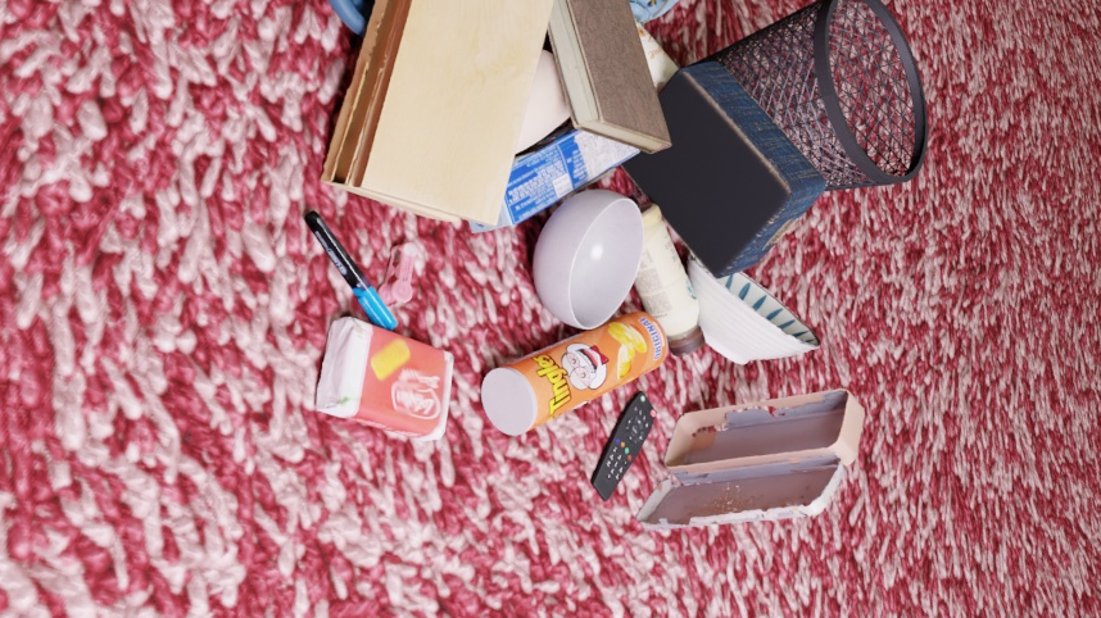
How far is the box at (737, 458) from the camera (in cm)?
115.4
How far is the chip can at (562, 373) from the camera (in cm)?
112.2
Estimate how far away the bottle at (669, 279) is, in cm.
125.1
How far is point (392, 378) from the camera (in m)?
0.949
